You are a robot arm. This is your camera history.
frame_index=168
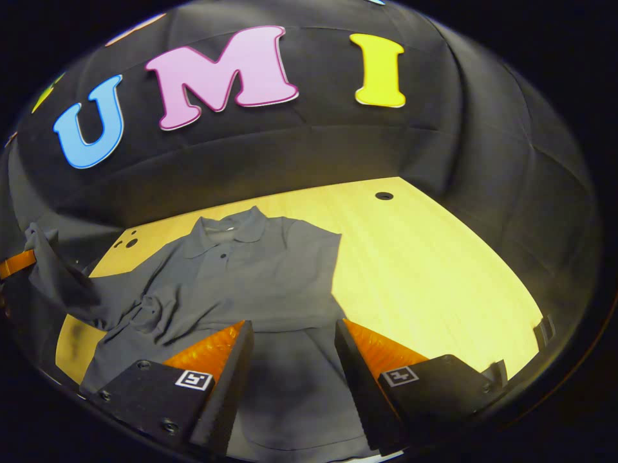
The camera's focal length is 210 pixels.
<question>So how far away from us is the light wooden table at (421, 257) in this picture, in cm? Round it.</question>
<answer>36</answer>
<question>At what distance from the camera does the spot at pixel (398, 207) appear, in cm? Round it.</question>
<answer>51</answer>
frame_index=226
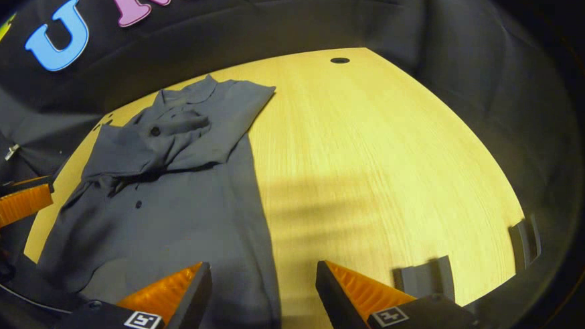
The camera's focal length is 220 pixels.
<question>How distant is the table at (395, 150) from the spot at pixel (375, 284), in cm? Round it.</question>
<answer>22</answer>
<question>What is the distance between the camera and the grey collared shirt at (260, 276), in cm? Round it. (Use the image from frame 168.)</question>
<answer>35</answer>
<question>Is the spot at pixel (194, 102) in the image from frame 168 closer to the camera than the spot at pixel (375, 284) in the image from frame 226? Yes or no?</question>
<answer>No.</answer>
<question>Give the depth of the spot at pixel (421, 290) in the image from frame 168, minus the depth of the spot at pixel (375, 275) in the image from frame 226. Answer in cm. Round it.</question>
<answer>12</answer>
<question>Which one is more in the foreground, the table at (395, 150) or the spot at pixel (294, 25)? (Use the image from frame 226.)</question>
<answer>table at (395, 150)</answer>
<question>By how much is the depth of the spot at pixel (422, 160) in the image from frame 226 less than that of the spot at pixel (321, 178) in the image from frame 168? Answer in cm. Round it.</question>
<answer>37</answer>
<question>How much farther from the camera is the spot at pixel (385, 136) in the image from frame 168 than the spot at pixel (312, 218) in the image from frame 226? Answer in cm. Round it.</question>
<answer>30</answer>
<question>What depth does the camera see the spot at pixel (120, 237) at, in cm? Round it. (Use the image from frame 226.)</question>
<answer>23</answer>
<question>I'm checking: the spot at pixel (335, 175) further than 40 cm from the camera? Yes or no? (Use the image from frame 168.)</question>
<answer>Yes.</answer>
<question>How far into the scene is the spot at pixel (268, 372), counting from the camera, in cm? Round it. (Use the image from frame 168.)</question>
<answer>20</answer>
